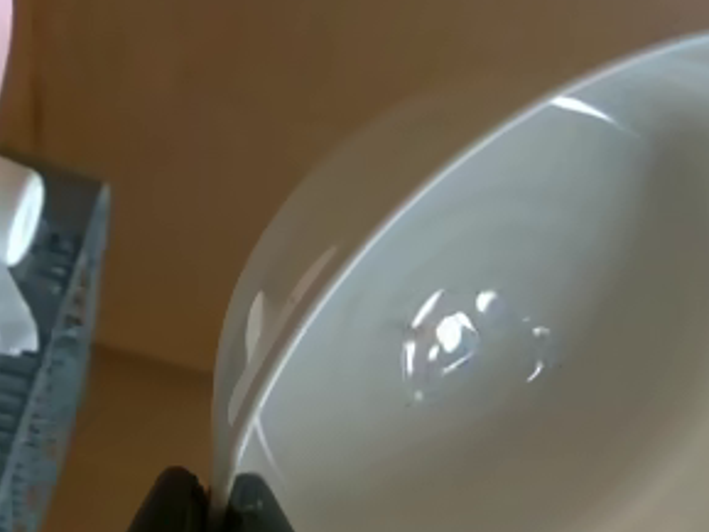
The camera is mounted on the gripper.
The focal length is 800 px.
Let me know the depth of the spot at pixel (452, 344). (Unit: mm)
150 mm.
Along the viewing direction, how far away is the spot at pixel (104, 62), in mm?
689 mm.
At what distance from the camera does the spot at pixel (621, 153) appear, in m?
0.141 m.
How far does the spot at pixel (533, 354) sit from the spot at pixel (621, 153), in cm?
4.0 cm.
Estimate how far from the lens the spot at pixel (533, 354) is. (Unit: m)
0.157 m.
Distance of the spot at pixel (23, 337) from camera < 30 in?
Yes.
